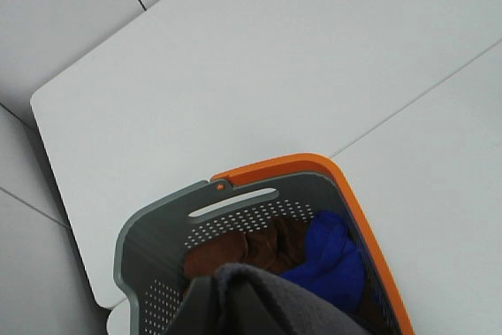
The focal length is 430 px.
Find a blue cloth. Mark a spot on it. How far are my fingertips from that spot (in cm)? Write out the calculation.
Where the fingertips would meet: at (217, 307), depth ≈ 12.1 cm
Blue cloth: at (331, 273), depth ≈ 50.7 cm
Ahead = object depth - fingertip depth = 50.7 - 12.1 = 38.6 cm
Right of the fingertips ≈ 13.3 cm
Down from the fingertips ≈ 6.2 cm
Total distance = sqrt(ahead^2 + right^2 + down^2) = sqrt(38.6^2 + 13.3^2 + 6.2^2) = 41.3 cm
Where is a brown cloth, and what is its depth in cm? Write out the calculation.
Pixel: (273, 247)
Opposite edges: (191, 249), (303, 244)
Size in the image = sqrt((303 - 191)^2 + (249 - 244)^2) = 112 px
Actual size ≈ 14.6 cm
Distance = focal length * actual size / size in the image = 430 * 14.6 / 112 = 56.1 cm
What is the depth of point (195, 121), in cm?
79.7
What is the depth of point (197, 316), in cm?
9.3
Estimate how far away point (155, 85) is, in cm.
88.1
